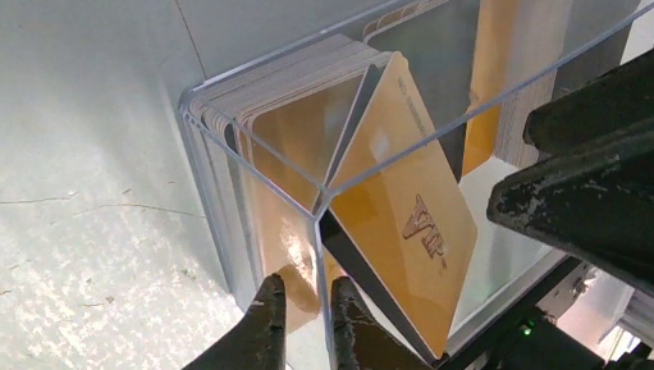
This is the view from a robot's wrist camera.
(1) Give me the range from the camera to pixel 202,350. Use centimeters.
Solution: 20.4 cm.
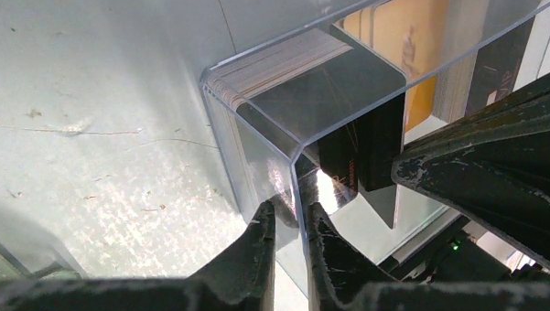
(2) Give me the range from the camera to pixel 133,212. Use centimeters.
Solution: 16.6 cm.
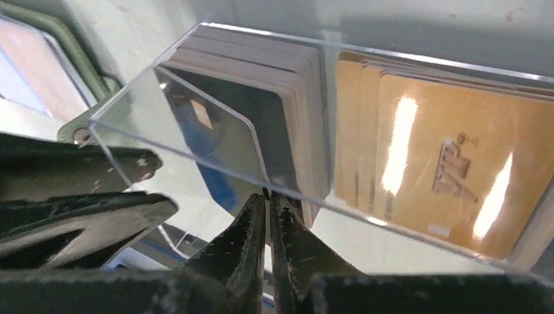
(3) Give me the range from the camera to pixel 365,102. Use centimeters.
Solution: 13.5 cm.
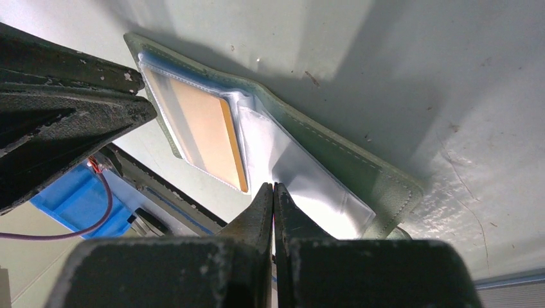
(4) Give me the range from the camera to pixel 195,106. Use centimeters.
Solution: 14.5 cm.
